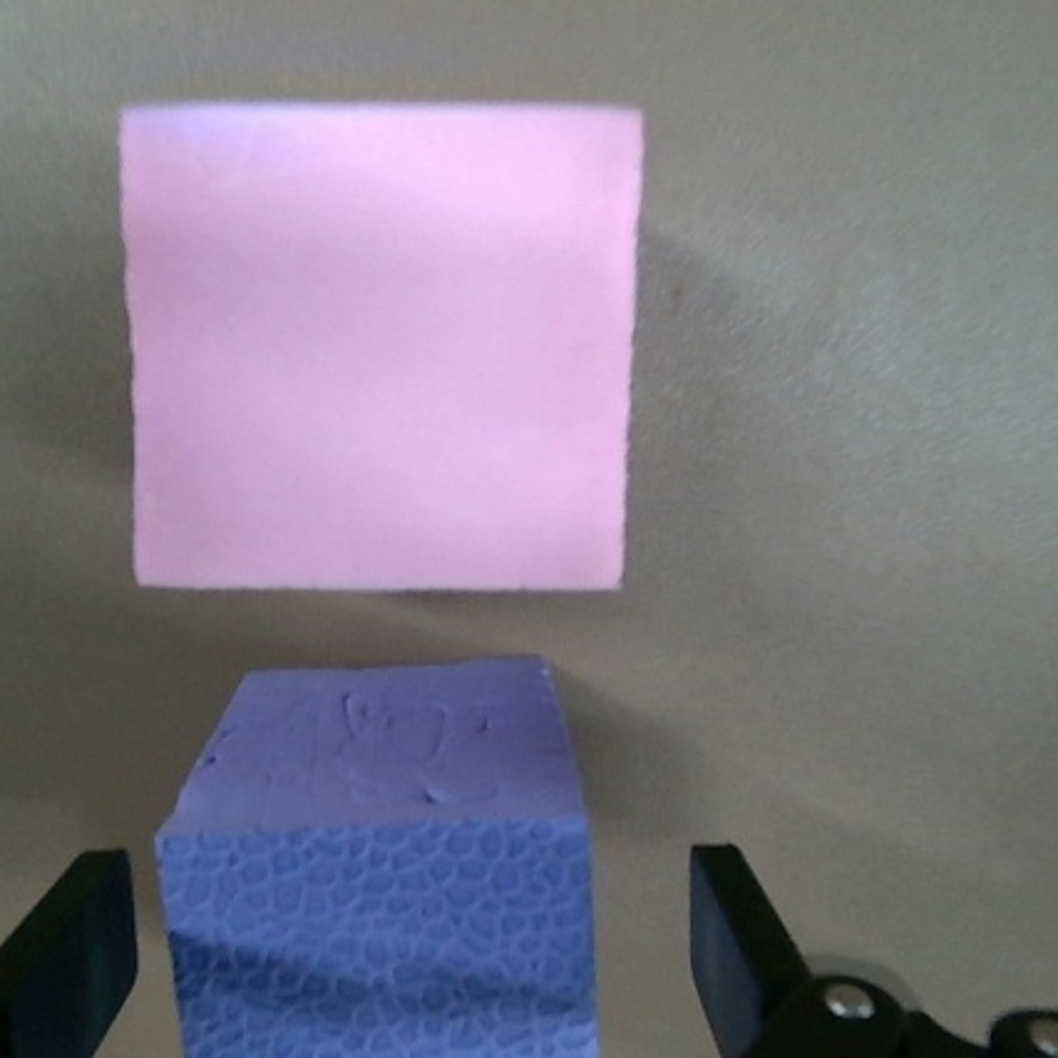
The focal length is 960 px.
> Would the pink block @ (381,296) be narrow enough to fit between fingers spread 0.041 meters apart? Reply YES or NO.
NO.
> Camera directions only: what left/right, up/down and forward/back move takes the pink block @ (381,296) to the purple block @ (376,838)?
Left: 0.002 meters, down: 0.068 meters, forward: 0.009 meters.
